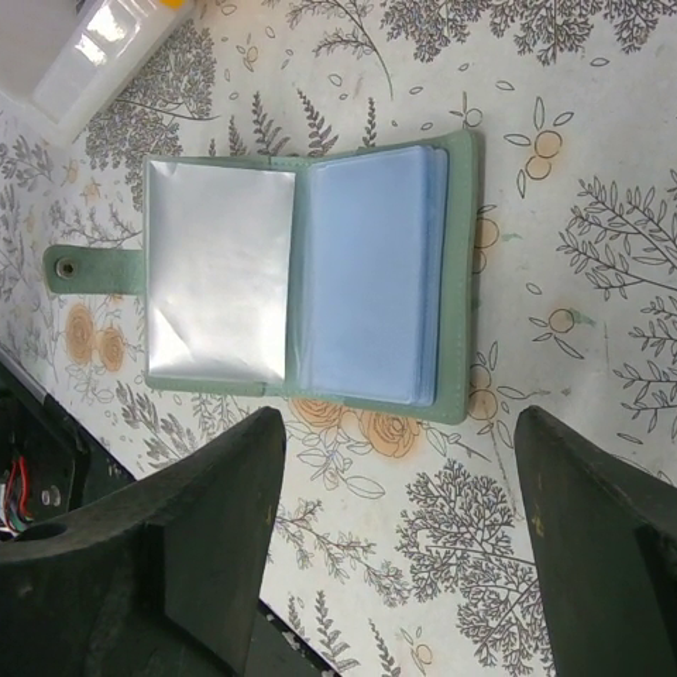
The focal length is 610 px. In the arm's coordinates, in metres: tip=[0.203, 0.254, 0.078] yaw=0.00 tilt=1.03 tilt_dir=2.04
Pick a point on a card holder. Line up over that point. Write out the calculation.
Card holder: pixel (82, 271)
Spot straight below the gripper: (531, 398)
Offset right in the image ≈ -0.188 m
Offset up in the image ≈ 0.053 m
Image right, in the arm's axes = (cos(yaw), sin(yaw)) = (cos(0.00), sin(0.00)) = (1.000, 0.000)
Image up, in the arm's axes = (-sin(yaw), cos(yaw)) = (0.000, 1.000)
Move = offset right × image right + offset up × image up = -0.188 × (1.000, 0.000) + 0.053 × (0.000, 1.000) = (-0.188, 0.053) m
Target = tip + move = (0.203, 0.254) + (-0.188, 0.053) = (0.015, 0.307) m
Distance to move = √((-0.188)² + 0.053²) = 0.195 m
Already lined up (within 0.02 m)? 0.195 ≥ 0.02, so no
